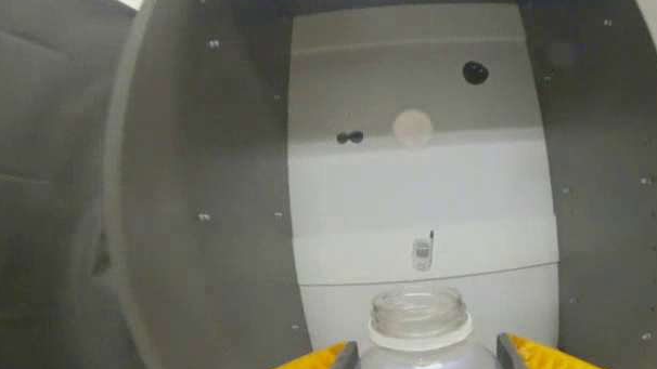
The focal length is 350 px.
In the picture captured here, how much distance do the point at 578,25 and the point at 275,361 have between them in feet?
1.940

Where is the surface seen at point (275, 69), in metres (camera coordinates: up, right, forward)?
(0.190, -0.087, 0.492)

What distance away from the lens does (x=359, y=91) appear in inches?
20.60

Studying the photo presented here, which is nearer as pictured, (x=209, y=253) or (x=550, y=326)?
(x=209, y=253)

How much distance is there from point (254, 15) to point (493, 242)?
49.8 centimetres

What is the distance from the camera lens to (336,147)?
523mm

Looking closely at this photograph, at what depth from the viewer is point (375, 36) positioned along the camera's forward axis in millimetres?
525

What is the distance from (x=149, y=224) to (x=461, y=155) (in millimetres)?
422

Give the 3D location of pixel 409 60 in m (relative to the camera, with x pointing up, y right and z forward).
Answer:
(0.227, 0.121, 0.510)

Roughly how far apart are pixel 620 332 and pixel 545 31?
1.526ft

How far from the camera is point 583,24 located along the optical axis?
0.266 metres

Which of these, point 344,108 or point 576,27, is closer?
point 576,27

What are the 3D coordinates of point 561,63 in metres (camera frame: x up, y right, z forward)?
(0.180, 0.291, 0.346)

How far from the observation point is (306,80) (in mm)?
544

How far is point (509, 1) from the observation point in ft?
1.504

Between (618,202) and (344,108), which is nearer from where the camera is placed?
(618,202)

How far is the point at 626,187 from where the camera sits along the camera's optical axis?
242 millimetres

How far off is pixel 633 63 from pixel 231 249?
0.438 meters

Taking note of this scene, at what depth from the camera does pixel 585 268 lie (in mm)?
337

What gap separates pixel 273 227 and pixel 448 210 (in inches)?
9.80

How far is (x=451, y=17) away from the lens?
1.641ft
